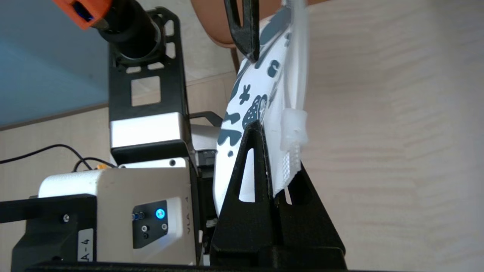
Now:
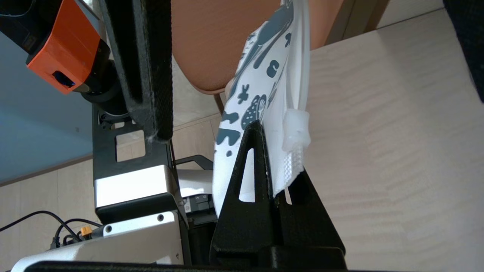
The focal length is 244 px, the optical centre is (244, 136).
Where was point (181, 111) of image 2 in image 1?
[195, 67]
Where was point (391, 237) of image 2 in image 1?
[401, 191]
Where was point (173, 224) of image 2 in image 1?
[184, 170]
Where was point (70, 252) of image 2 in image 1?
[93, 174]
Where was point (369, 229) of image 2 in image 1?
[380, 182]
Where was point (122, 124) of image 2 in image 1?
[138, 68]
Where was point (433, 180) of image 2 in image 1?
[454, 141]
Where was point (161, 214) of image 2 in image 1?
[173, 160]
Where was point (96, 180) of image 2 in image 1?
[112, 122]
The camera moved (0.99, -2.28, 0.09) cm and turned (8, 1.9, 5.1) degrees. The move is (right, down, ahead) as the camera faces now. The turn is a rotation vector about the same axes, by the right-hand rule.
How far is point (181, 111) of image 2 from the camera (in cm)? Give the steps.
Match in image 1: (195, 67)
Lens distortion: small
Corrected for the turn = (195, 67) rotated by (-8, -1.9, -5.1) degrees = (184, 107)
Disparity in y = 107 - 111 = -4 px, too small to triangulate
Depth ≈ 124.6 cm
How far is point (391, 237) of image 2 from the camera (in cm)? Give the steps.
Match in image 1: (401, 191)
Lens distortion: small
Corrected for the turn = (401, 191) rotated by (-8, -1.9, -5.1) degrees = (401, 212)
Disparity in y = 212 - 237 = -25 px
Pixels from centre = 212 - 136 = 76 px
Depth = (focal length · move down - pixels from centre · move ahead) / disparity = (244 · (-2.28) - 76 · 0.09) / (-25) = (-556.32 - 6.84) / (-25) = -563.16 / (-25) = 22.5 cm
